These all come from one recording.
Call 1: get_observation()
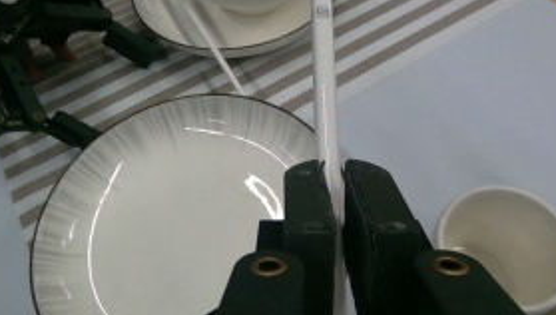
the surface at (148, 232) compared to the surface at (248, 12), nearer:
surface at (148, 232)
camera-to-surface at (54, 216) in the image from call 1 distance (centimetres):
26.1
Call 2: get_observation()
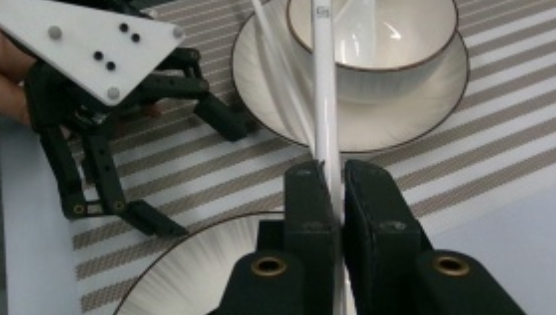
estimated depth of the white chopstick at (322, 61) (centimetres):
12.8
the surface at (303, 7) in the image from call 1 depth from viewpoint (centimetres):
37.8
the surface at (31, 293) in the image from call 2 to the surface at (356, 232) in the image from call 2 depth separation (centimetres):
20.3
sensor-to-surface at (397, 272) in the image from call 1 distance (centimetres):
7.4
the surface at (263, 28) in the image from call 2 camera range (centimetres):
35.5
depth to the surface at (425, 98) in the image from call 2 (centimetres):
32.9
